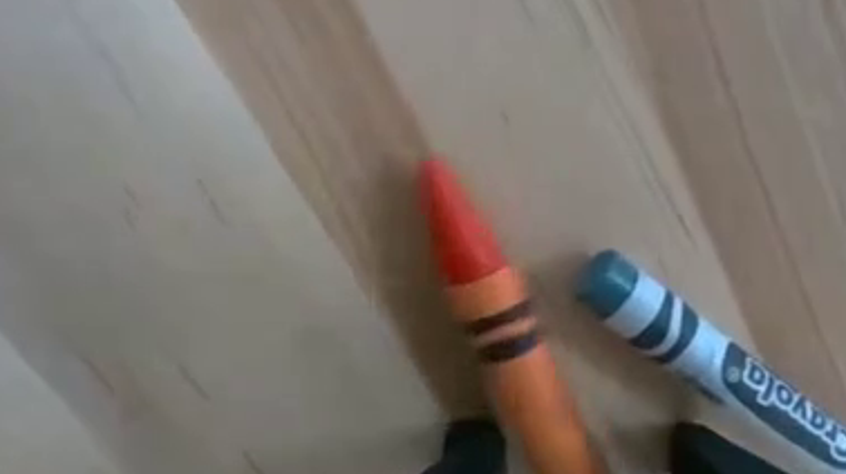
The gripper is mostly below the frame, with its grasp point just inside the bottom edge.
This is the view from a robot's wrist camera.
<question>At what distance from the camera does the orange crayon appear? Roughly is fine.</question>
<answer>Approximately 99 mm.</answer>
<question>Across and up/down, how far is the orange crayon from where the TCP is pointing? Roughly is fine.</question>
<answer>8 mm left; 8 mm up.</answer>
